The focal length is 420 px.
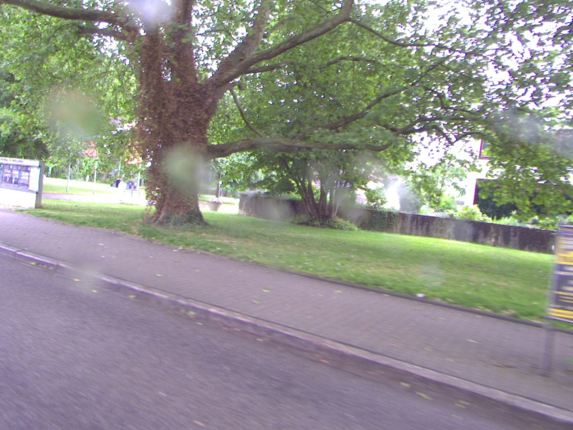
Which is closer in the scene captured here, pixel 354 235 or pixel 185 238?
pixel 185 238

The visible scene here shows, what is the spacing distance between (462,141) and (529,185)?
11.2 ft

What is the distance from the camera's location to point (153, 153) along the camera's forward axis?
1220cm

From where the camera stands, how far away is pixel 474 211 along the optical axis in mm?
23809

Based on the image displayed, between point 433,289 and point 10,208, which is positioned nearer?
point 433,289

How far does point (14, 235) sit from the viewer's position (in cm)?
1010

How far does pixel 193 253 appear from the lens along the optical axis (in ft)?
31.5

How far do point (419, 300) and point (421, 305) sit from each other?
0.53 ft

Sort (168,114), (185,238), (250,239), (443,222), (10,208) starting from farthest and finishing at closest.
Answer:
(443,222) > (10,208) > (250,239) > (168,114) > (185,238)

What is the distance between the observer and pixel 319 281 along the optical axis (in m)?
8.02

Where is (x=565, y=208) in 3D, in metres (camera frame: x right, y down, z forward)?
(8.92, -0.21, 13.27)

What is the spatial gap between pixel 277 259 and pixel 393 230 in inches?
700

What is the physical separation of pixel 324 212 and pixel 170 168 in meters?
14.9

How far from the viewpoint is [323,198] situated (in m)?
26.4

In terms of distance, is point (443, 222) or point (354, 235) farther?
point (443, 222)

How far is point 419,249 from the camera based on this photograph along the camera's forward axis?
643 inches

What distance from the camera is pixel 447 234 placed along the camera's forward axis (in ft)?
80.3

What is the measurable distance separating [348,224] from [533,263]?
39.4 ft

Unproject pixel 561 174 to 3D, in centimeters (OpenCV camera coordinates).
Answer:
(821, -118, 1239)

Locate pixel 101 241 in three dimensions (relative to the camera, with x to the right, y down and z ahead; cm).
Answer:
(-449, 63, 1023)

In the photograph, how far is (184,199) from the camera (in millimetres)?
13022

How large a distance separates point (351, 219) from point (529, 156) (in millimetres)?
13303

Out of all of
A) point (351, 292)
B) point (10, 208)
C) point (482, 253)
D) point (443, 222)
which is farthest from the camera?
point (443, 222)
